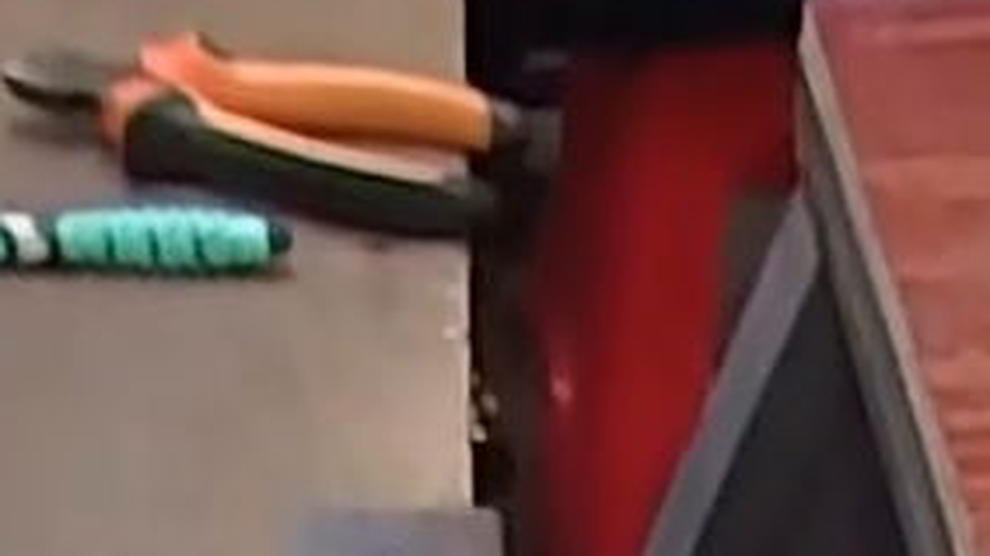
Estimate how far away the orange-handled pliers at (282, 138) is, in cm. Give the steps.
Edge pixels: (2, 70), (552, 166)
Actual span across the line of sight ≈ 15.9 cm
Span in pixels = √((552 - 2)² + (166 - 70)²) = 558 px
Focal length ≈ 2340 px
Depth = focal length × actual span / span in pixels = 2340 × 15.9 / 558 = 66.7 cm
